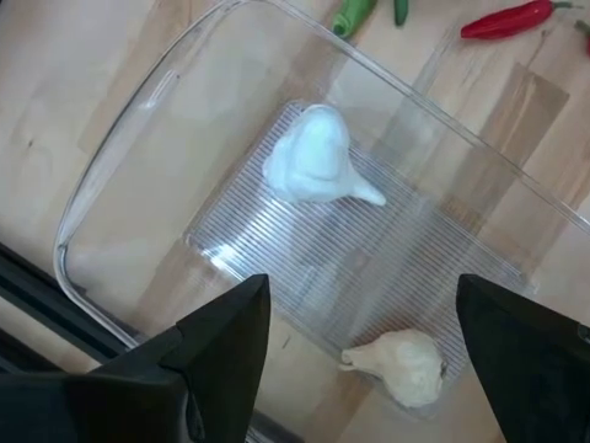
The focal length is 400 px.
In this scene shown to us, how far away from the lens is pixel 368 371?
9.41 inches

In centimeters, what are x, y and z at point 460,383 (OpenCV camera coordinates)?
(10.9, 10.7, 25.3)

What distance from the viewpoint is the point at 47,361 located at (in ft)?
0.969

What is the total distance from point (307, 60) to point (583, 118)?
0.585 feet

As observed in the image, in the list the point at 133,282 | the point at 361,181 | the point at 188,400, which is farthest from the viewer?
the point at 133,282

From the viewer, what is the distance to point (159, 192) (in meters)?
0.280

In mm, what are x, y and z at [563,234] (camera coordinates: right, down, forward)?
(171, 8, 239)

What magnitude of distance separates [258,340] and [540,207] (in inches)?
8.75

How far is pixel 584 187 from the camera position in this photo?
0.236 metres

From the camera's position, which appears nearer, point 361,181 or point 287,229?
point 361,181

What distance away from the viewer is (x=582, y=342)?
6.3 centimetres

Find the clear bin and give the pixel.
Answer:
(127, 135)

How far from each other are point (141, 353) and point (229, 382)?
1.9cm

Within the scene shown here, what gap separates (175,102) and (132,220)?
86 mm

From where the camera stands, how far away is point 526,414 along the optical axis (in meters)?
0.073

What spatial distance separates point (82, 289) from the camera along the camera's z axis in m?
0.291

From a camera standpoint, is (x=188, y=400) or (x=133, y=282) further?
(x=133, y=282)

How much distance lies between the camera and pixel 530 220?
0.795 ft
